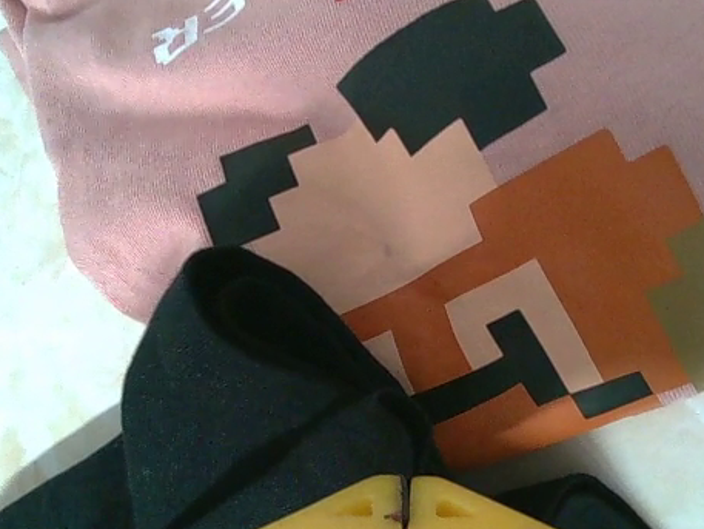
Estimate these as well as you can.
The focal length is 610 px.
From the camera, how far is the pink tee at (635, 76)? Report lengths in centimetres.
9.5 cm
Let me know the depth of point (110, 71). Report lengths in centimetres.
15.7 cm
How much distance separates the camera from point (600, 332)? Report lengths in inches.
4.2 in
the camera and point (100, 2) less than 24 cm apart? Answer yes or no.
Yes
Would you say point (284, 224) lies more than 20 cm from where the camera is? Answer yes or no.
No
